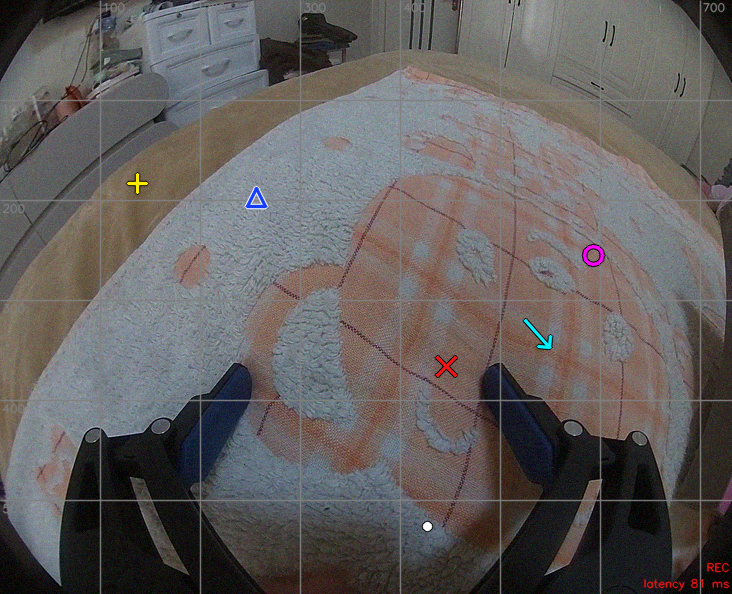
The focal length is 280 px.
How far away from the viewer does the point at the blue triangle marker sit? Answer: It's 14.5 centimeters away.
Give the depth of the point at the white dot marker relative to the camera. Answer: Approximately 6.3 centimeters.
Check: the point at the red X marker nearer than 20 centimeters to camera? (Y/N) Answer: Y.
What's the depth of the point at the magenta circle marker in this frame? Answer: I'd estimate 13.2 centimeters.
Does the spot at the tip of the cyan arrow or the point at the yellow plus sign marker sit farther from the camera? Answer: The more distant is the point at the yellow plus sign marker.
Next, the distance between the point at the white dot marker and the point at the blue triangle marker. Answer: I get 17.0 centimeters.
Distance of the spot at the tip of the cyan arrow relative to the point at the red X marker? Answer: About 4.9 centimeters.
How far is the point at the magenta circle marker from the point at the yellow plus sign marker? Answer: About 34.1 centimeters apart.
